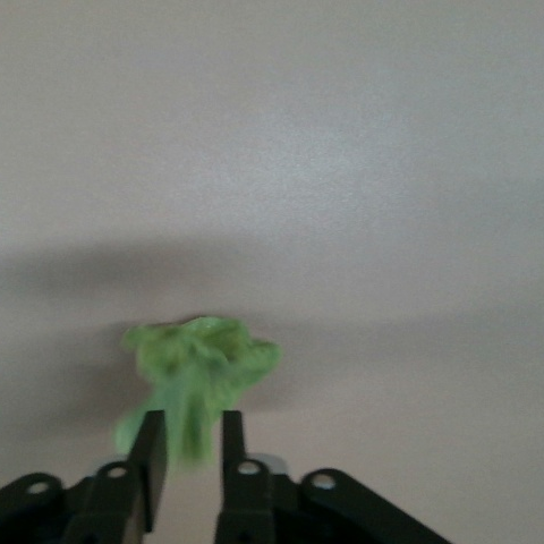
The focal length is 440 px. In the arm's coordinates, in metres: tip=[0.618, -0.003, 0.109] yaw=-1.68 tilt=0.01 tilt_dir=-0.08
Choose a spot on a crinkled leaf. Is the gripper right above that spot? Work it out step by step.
Crinkled leaf: at (203, 354)
Spot straight below the gripper: (197, 402)
Offset right in the image ~ 0.003 m
Offset up in the image ~ 0.018 m
Image right, in the arm's axes = (cos(yaw), sin(yaw)) = (cos(-1.68), sin(-1.68)) = (-0.109, -0.994)
Image up, in the arm's axes = (-sin(yaw), cos(yaw)) = (0.994, -0.109)
Move = offset right * image right + offset up * image up = 0.003 * (-0.109, -0.994) + 0.018 * (0.994, -0.109) = (0.018, -0.005) m
New position = tip + move = (0.618, -0.003) + (0.018, -0.005) = (0.636, -0.008) m
Length of the move = sqrt(0.018**2 + (-0.005)**2) = 0.019 m
Lined up (within 0.02 m)? 0.019 < 0.02, so yes
